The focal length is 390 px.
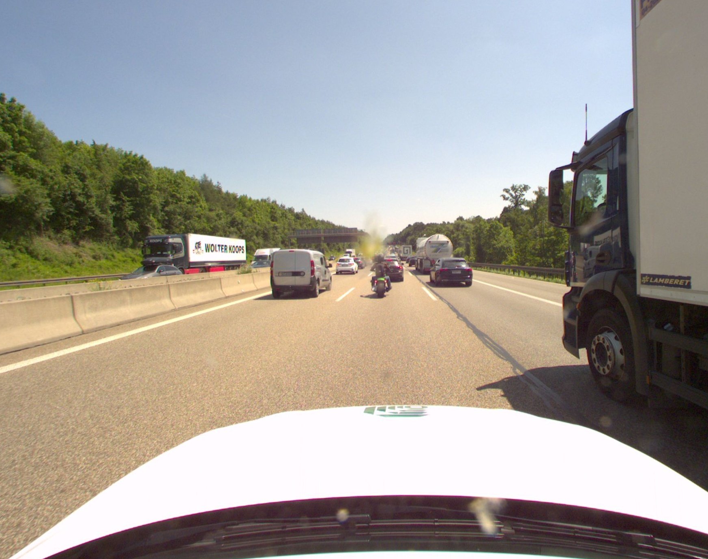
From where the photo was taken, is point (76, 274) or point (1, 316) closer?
point (1, 316)

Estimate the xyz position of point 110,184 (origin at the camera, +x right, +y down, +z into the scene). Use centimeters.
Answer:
(-3276, -1284, 5644)

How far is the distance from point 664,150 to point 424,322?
21.7 feet

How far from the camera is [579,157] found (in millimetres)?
4528

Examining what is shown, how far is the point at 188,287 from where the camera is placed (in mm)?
13425

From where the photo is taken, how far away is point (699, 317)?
138 inches

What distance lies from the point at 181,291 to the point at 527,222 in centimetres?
7589

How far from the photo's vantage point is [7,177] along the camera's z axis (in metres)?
38.8

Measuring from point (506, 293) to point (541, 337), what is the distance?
8.86 m

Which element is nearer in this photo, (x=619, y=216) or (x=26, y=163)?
(x=619, y=216)

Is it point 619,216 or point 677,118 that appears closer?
point 677,118

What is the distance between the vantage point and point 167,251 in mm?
36276

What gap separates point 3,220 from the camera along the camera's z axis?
130ft

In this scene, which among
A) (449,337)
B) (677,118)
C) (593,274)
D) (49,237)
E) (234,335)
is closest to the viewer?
(677,118)

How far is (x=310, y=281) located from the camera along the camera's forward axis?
14893 mm

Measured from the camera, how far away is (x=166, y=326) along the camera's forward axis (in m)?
9.62

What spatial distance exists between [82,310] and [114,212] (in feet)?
174

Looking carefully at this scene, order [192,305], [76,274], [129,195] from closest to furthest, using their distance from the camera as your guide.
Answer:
[192,305] → [76,274] → [129,195]

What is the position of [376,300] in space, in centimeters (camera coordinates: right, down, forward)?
(88, 72, 1400)

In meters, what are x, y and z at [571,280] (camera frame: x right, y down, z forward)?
(2.90, 0.01, 4.98)

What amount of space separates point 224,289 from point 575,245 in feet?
44.9

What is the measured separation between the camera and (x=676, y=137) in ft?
8.87

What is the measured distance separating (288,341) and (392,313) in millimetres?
3890
